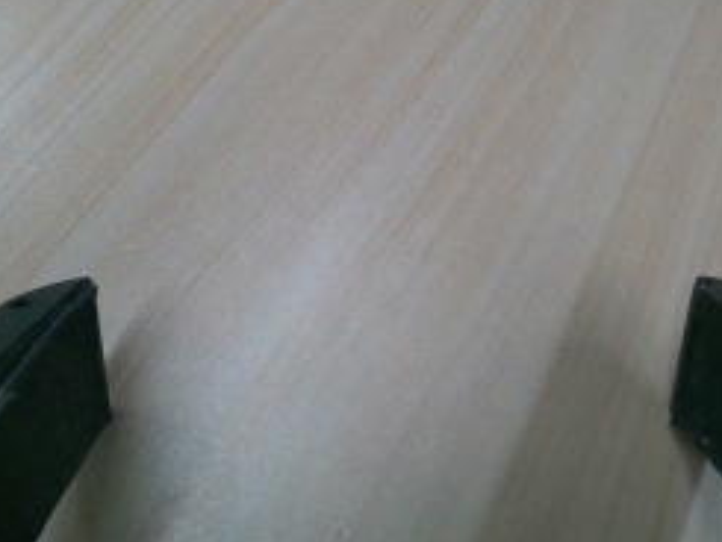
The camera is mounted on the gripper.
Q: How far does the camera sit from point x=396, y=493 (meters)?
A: 0.097 meters
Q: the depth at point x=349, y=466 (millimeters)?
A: 98 millimeters
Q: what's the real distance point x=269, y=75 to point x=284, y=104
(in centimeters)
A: 0.9 centimeters
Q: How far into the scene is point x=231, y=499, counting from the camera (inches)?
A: 3.7 inches
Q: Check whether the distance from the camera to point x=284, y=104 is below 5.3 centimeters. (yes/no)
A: No
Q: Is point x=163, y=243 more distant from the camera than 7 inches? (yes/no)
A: No
